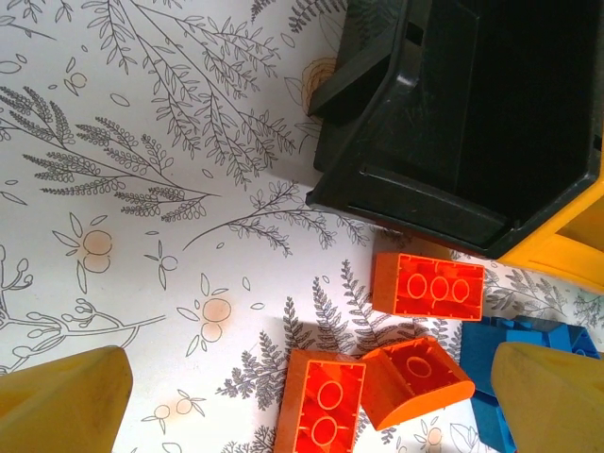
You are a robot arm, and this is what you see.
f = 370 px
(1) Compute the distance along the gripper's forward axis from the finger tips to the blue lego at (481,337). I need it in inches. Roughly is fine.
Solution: 4 inches.
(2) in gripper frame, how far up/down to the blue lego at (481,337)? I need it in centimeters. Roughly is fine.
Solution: Down: 9 centimeters.
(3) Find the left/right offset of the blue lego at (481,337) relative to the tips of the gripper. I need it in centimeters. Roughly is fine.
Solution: Right: 11 centimeters.
